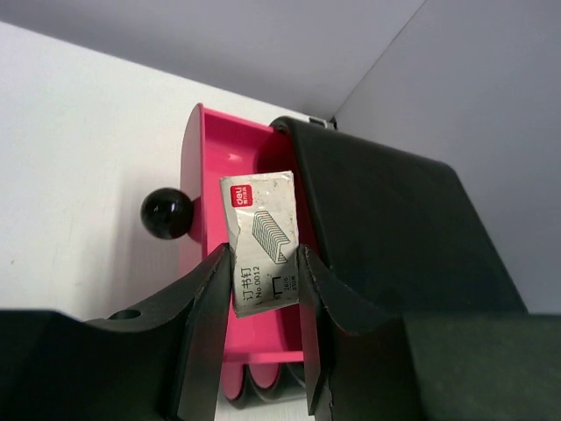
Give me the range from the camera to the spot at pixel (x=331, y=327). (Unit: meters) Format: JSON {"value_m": 0.067}
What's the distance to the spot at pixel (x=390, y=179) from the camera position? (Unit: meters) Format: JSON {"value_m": 0.276}
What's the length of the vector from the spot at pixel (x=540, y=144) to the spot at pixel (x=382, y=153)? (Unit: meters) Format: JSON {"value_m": 0.178}
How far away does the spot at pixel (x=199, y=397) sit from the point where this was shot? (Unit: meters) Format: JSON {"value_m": 0.082}
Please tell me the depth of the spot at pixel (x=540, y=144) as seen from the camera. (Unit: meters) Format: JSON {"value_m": 0.338}
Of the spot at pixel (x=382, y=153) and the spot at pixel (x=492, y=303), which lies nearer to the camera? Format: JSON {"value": "spot at pixel (x=492, y=303)"}
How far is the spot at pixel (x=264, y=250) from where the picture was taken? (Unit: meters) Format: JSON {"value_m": 0.140}
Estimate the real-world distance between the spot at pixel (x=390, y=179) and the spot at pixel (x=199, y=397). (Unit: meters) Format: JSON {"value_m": 0.234}
